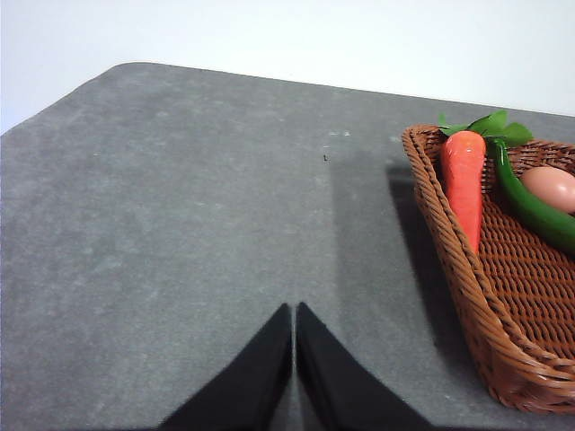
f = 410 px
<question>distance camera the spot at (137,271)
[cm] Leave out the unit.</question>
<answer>29.4</answer>
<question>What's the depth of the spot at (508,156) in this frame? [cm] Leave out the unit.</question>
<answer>41.2</answer>
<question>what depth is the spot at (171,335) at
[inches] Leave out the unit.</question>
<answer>10.0</answer>
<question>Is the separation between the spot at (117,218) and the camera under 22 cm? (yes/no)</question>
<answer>no</answer>
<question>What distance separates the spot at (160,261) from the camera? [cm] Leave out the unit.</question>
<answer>30.5</answer>
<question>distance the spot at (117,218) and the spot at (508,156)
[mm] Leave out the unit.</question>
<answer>374</answer>
